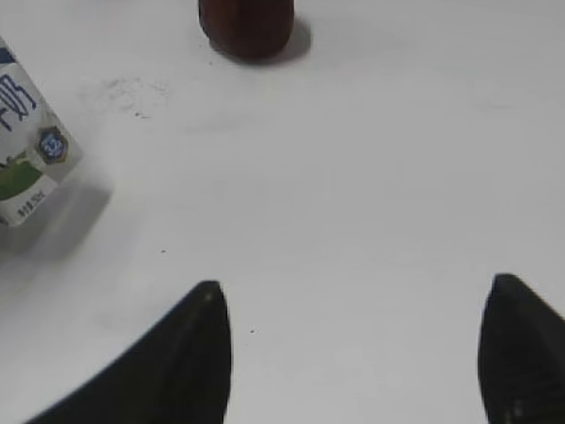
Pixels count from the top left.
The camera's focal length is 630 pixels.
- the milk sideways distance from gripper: 18.0 cm to the left
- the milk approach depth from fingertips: 21.9 cm
